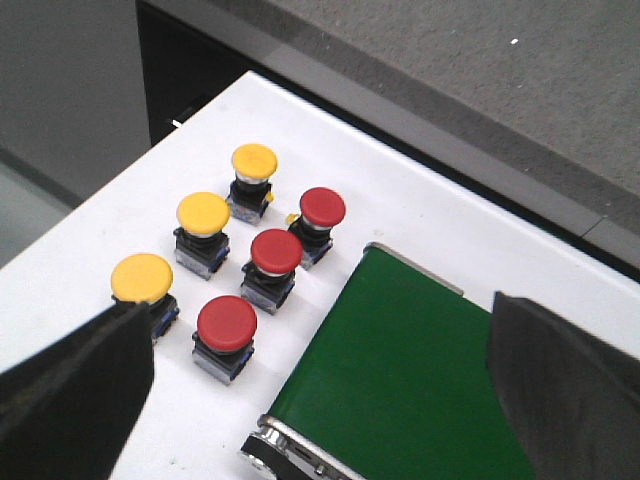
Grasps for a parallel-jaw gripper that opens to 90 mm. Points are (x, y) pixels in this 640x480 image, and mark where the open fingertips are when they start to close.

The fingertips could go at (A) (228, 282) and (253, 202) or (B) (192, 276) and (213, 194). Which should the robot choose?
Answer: B

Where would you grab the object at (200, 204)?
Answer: [[163, 232], [241, 233]]

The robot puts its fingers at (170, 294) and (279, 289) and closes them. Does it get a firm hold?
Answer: No

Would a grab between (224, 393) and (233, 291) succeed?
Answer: Yes

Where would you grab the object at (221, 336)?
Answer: [[181, 335], [267, 342]]

